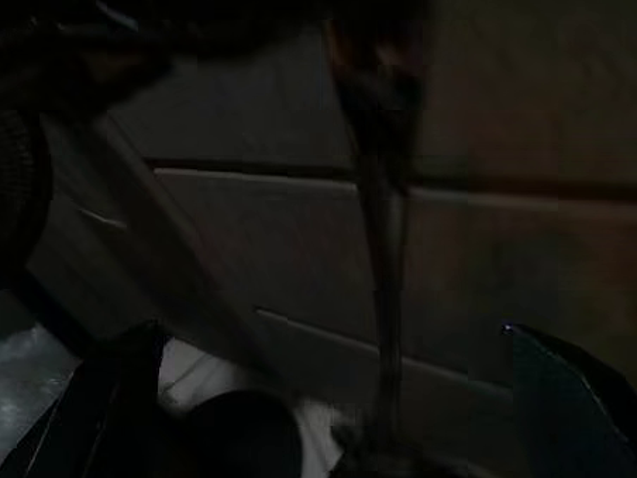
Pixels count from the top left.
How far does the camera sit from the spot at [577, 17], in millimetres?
248 mm

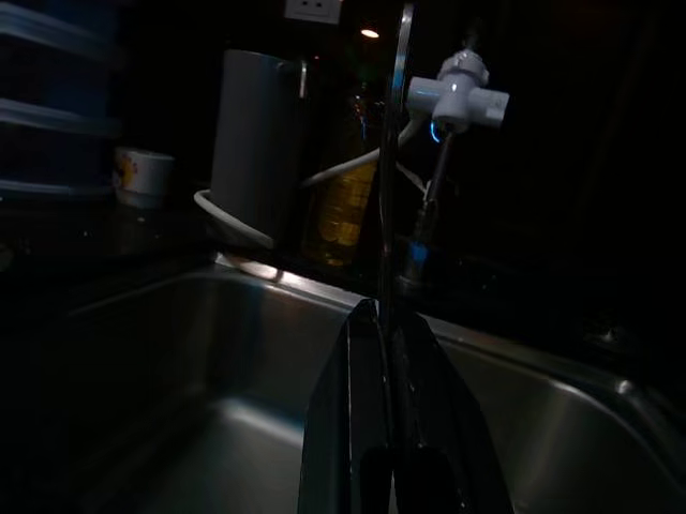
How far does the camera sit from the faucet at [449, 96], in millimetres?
349 mm

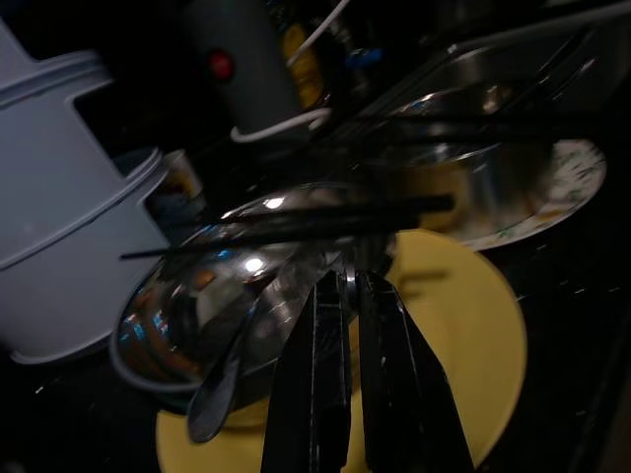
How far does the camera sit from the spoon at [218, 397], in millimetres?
142 mm

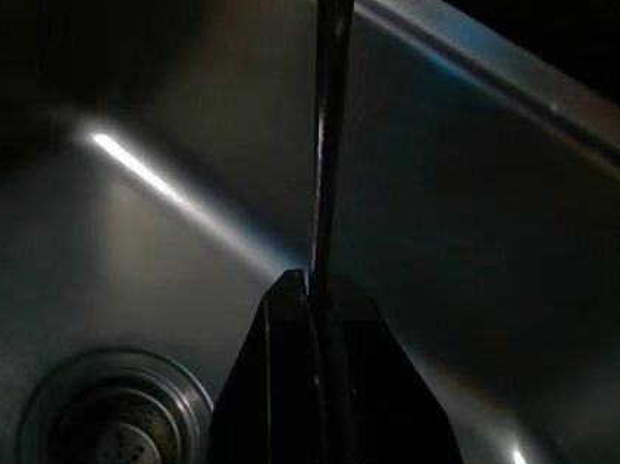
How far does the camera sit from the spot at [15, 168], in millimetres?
385 mm

